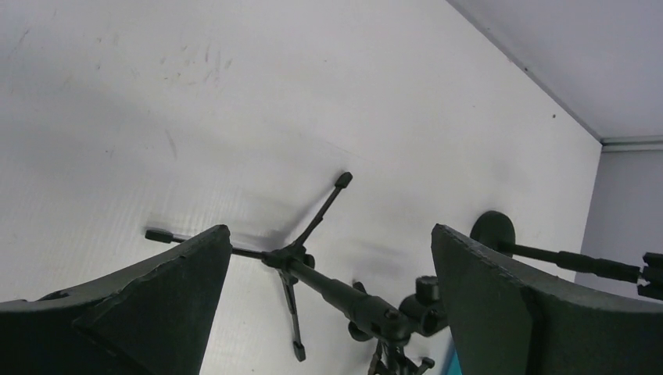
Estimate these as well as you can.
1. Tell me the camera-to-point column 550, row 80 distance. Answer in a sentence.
Seen from the camera, point column 550, row 80 lies at a depth of 0.609 m.
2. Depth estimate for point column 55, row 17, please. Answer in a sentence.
The range from the camera to point column 55, row 17 is 0.250 m.
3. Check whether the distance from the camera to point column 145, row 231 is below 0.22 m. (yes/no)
No.
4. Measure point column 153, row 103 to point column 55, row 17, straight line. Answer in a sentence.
Going straight from point column 153, row 103 to point column 55, row 17 covers 0.085 m.
